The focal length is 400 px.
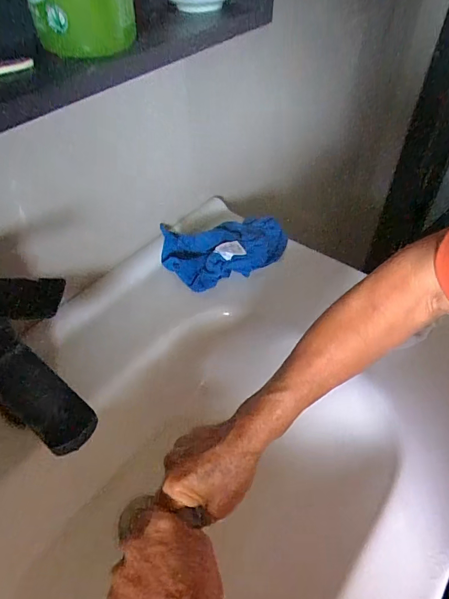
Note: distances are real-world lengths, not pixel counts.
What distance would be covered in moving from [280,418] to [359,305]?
0.367 ft

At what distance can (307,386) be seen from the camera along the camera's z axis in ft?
1.073

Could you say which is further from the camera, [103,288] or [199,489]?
[103,288]

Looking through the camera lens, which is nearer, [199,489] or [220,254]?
[199,489]

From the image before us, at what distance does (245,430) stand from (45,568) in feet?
1.007

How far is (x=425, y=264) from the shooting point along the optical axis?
0.299 metres

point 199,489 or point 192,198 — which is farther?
point 192,198

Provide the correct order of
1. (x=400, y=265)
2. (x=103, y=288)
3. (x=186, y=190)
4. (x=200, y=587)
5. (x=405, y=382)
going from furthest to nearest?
1. (x=186, y=190)
2. (x=103, y=288)
3. (x=405, y=382)
4. (x=400, y=265)
5. (x=200, y=587)

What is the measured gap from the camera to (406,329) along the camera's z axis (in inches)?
12.45

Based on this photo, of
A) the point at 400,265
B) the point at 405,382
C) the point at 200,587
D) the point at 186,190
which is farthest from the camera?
the point at 186,190

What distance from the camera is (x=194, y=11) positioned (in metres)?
0.390

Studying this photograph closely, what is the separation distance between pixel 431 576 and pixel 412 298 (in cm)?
22.7

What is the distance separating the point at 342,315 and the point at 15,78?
297mm

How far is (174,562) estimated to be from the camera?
0.935 ft

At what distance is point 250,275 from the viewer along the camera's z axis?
562 mm

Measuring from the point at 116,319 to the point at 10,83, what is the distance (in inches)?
11.94

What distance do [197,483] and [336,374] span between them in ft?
0.468

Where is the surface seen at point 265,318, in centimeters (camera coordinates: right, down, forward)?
(5.6, 2.5, 54.4)

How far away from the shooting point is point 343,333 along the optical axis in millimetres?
322

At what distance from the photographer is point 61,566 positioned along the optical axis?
447mm

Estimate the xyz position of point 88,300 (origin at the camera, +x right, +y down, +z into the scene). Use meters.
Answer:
(-0.178, 0.002, 0.523)

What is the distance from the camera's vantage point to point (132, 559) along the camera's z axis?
290 millimetres

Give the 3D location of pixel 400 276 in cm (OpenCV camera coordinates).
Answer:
(13.6, -1.8, 30.9)
